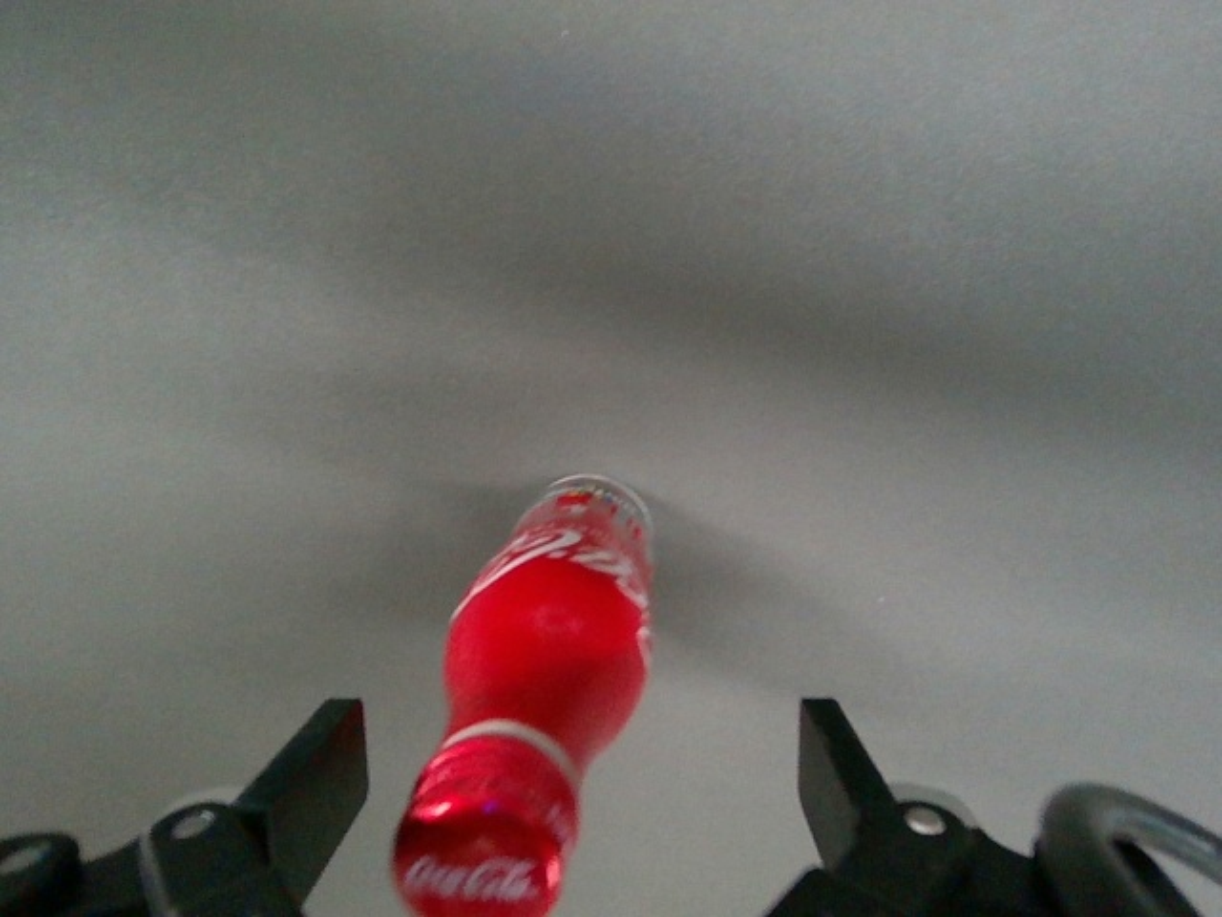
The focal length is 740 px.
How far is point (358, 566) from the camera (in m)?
0.29
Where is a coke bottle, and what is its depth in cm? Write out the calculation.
Pixel: (548, 629)
Edges: (446, 679), (625, 725)
Size in pixels = √((625 - 446)² + (725 - 679)²) = 185 px
True size ≈ 3.8 cm
Depth = focal length × true size / size in pixels = 740 × 3.8 / 185 = 15.2 cm
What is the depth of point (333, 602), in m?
0.30
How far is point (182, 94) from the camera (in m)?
0.27
